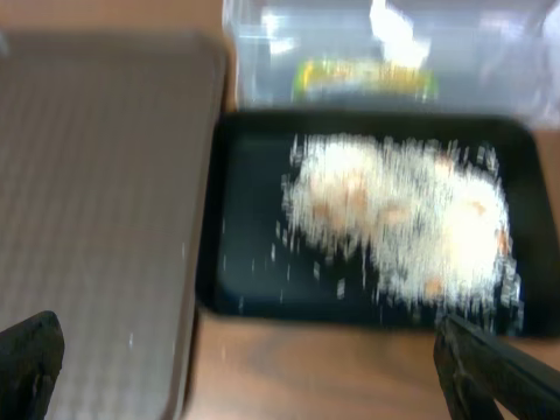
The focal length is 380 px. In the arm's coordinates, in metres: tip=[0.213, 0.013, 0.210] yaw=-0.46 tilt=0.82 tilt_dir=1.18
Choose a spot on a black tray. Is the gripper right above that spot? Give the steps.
Black tray: at (245, 287)
Where the gripper would land: (267, 357)
Error right in the image ≈ -0.017 m
Error up in the image ≈ 0.055 m
Image right, in the arm's axes = (cos(yaw), sin(yaw)) = (cos(-0.46), sin(-0.46)) = (0.896, -0.444)
Image up, in the arm's axes = (-sin(yaw), cos(yaw)) = (0.444, 0.896)
Move = error right × image right + error up × image up = -0.017 × (0.896, -0.444) + 0.055 × (0.444, 0.896) = (0.009, 0.057) m
New position = tip + move = (0.213, 0.013) + (0.009, 0.057) = (0.222, 0.070) m
Length of the move = √(0.009² + 0.057²) = 0.058 m
Lined up (within 0.02 m)? 0.058 ≥ 0.02, so no
